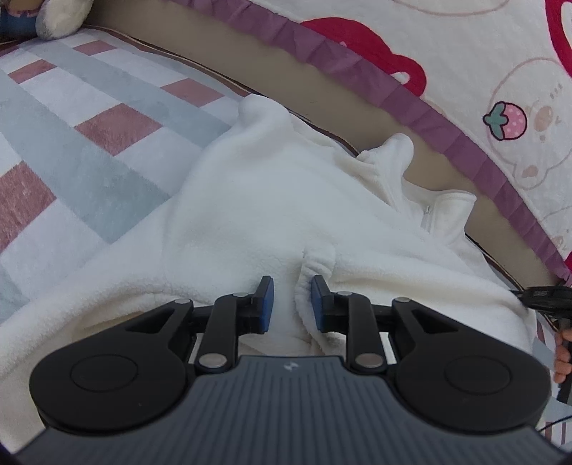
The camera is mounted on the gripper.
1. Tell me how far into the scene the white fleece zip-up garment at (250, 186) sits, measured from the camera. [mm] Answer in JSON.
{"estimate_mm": 181}
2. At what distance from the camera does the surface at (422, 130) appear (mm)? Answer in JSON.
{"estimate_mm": 301}
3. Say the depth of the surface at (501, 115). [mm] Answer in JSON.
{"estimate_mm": 240}
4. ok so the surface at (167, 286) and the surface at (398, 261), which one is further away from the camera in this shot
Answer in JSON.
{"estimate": "surface at (398, 261)"}
